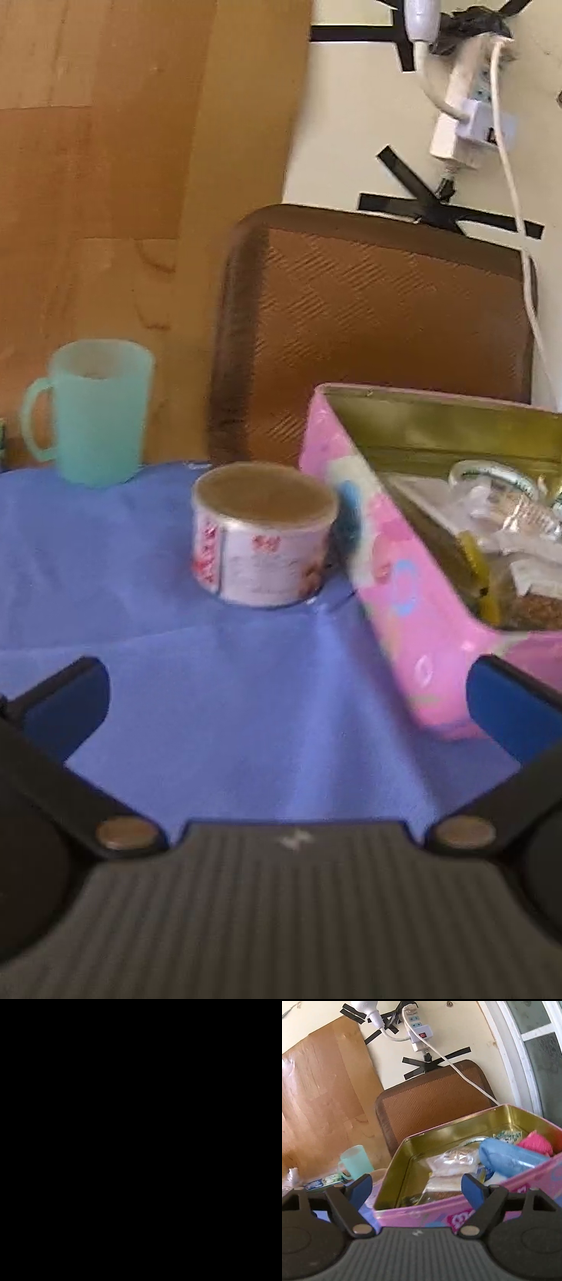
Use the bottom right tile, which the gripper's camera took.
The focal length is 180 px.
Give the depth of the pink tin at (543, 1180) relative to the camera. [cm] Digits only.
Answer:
17.2
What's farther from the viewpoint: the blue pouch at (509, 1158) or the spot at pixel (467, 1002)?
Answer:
spot at pixel (467, 1002)
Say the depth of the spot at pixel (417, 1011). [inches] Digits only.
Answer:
16.8
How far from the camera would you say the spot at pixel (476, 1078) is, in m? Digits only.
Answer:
0.503
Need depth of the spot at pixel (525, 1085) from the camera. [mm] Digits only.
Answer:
495
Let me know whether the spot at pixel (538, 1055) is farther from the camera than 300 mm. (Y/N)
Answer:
Y.
